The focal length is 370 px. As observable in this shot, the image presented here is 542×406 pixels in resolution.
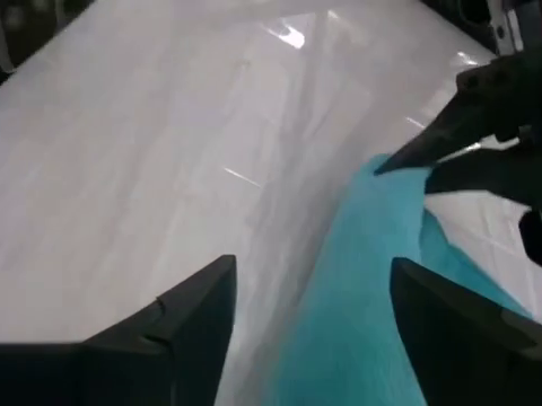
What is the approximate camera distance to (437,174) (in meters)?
0.193

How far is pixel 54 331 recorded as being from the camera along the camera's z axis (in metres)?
0.124

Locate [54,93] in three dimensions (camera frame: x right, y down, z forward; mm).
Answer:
(-101, -51, 171)

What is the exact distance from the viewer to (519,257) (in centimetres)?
27.8

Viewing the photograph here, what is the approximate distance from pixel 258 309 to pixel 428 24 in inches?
18.64

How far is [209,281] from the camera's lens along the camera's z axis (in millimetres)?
83

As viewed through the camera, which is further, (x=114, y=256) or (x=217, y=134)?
(x=217, y=134)

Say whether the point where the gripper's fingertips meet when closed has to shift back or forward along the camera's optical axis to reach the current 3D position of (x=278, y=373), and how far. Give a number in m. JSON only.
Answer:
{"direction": "forward", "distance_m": 0.041}

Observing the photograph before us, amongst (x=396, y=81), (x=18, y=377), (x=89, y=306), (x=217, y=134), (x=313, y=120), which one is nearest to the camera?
(x=18, y=377)

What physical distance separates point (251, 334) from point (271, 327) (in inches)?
0.41

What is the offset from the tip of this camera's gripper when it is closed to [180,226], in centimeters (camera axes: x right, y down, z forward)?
(-5.4, -0.8, 5.7)

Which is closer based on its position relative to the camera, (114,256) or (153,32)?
(114,256)

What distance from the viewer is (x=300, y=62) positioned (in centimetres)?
28.5

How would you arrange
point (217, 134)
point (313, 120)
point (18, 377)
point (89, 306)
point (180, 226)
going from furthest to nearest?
point (313, 120) → point (217, 134) → point (180, 226) → point (89, 306) → point (18, 377)

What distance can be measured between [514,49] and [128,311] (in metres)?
0.214

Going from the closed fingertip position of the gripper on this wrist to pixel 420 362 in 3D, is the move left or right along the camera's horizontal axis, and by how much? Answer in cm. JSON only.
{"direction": "right", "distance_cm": 2.2}

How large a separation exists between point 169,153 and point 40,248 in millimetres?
72

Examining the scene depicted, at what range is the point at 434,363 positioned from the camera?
0.078 metres

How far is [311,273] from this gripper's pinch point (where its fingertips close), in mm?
78

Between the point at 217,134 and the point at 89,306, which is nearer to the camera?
the point at 89,306

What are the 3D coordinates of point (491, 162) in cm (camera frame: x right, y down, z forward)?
(11.3, -2.0, 18.2)

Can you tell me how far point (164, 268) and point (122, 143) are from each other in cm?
6.5

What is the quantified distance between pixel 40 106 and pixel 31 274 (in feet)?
0.259

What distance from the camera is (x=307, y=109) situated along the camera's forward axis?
257 millimetres

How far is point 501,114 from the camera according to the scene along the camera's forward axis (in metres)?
0.177

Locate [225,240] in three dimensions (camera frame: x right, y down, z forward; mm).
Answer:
(-21, 18, 172)

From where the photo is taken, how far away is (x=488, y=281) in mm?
244
